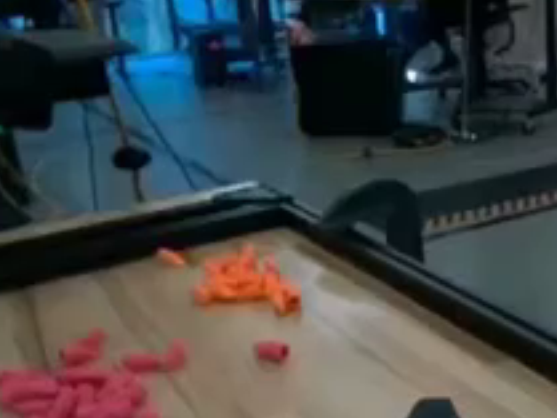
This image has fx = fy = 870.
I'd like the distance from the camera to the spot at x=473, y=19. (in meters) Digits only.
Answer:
4.437
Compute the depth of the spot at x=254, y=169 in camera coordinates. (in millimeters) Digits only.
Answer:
4179
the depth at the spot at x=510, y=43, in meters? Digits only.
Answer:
4.549
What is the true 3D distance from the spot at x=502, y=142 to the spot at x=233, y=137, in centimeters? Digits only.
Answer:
149.6
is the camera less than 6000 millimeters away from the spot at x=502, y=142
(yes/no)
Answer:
yes
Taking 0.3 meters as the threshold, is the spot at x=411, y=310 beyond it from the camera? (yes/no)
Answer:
yes
